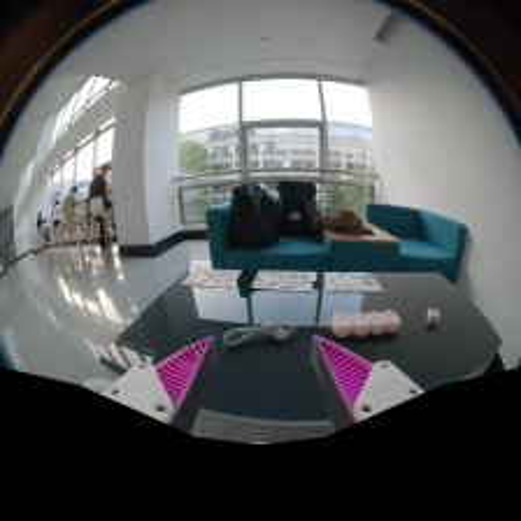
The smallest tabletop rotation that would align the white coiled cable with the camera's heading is 85 degrees.
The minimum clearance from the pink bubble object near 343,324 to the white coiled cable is 89 mm.
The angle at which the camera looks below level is 21 degrees.
